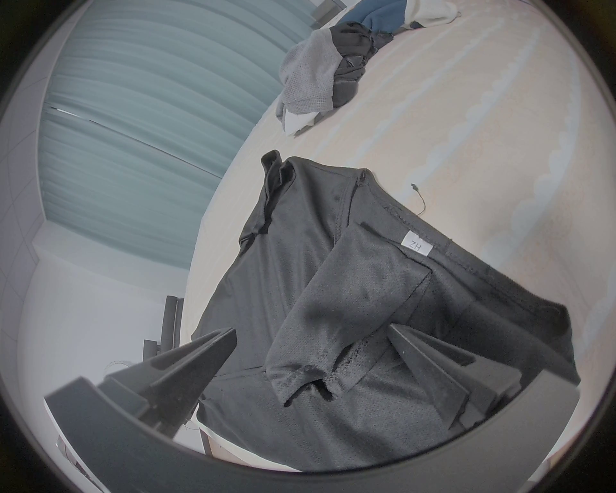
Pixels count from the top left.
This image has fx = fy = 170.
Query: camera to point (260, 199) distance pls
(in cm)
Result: 24.3 centimeters
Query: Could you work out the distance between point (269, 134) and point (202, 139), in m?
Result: 1.122 meters
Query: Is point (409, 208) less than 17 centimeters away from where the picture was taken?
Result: Yep
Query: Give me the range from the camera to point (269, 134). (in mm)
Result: 481 millimeters
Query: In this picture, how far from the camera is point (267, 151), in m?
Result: 0.419 meters
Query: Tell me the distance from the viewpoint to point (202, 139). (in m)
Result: 1.112 meters
